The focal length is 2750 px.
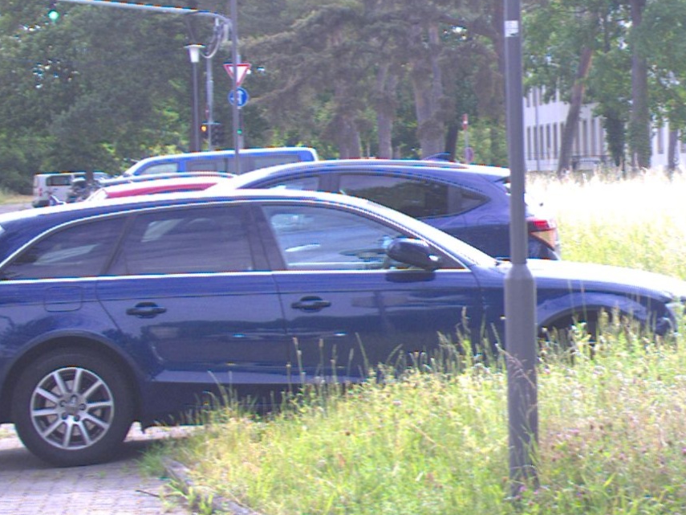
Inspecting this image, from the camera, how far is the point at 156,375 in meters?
15.0

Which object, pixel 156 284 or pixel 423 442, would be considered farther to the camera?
pixel 156 284

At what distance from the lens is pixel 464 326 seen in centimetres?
1487

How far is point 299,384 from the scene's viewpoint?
1484 centimetres

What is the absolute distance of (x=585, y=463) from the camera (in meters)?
9.93

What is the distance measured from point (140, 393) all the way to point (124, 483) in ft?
3.86

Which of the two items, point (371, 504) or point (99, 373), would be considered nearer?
point (371, 504)

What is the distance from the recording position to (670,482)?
31.0 ft

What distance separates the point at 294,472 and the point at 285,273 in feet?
10.2

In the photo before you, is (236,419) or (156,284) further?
(156,284)

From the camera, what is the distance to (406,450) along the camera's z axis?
1145cm

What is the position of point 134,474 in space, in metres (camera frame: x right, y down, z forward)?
(-1.08, 1.11, 14.30)

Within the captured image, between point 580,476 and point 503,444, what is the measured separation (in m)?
1.22

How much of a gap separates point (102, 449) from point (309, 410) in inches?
58.9

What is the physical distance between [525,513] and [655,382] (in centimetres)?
180

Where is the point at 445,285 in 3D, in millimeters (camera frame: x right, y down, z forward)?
(555, 151, 14839)

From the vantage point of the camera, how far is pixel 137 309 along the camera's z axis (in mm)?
14899

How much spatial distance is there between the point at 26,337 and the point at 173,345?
2.60 feet

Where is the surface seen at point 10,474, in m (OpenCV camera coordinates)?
(-1.77, 1.15, 14.78)

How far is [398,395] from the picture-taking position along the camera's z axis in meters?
12.9

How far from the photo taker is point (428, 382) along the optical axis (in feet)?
41.9

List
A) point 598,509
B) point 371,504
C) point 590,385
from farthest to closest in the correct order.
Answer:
point 590,385 > point 371,504 > point 598,509

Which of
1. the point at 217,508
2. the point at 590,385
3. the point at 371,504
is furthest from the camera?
the point at 217,508
